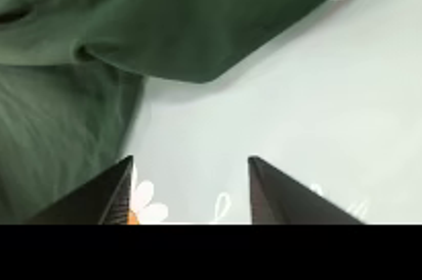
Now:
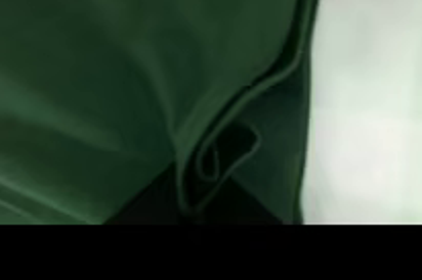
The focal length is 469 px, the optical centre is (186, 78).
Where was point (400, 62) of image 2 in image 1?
out of view
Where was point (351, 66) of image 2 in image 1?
out of view
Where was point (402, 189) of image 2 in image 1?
out of view
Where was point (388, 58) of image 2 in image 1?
out of view
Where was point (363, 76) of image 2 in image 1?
out of view
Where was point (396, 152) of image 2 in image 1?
out of view
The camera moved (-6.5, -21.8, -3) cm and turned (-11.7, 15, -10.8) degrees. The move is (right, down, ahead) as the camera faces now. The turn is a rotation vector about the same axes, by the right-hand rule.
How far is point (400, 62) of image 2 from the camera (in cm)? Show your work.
Match in image 1: out of view, so can't triangulate
Depth by eye ≈ 17.7 cm
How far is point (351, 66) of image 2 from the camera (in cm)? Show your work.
Match in image 1: out of view, so can't triangulate
Depth by eye ≈ 18.7 cm
